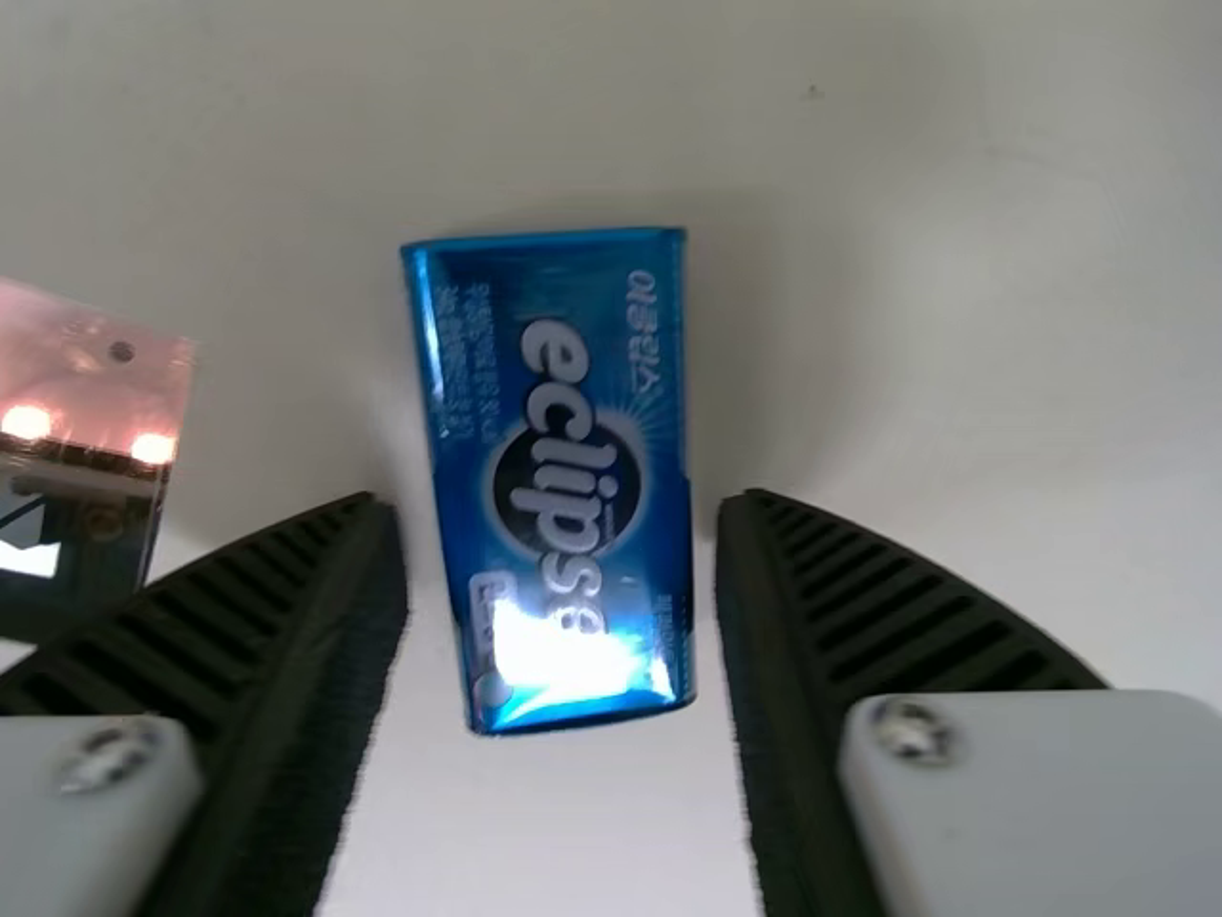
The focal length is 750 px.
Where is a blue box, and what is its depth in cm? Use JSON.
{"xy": [548, 335], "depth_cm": 9.9}
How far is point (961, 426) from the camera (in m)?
0.13
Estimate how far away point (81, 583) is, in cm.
11.6
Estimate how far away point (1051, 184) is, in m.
0.12
